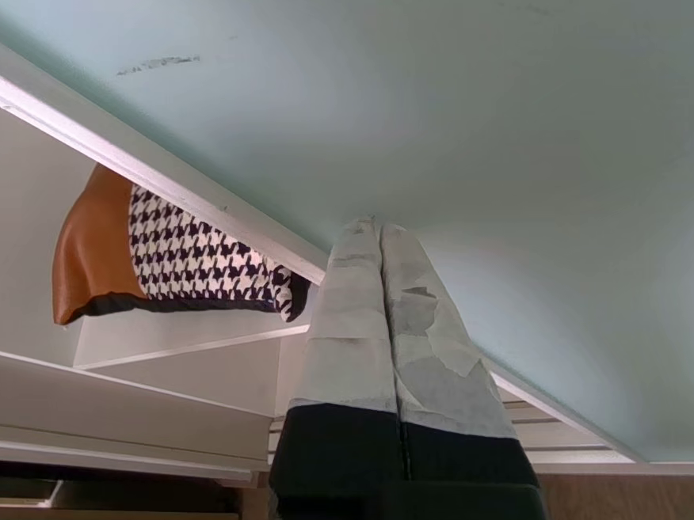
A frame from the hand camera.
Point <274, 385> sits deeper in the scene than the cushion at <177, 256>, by 569 millimetres.
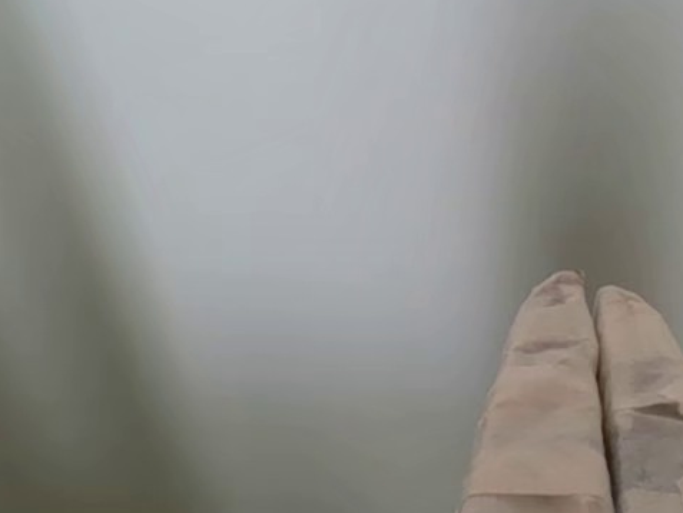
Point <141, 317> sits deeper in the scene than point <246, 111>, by 111 millimetres.
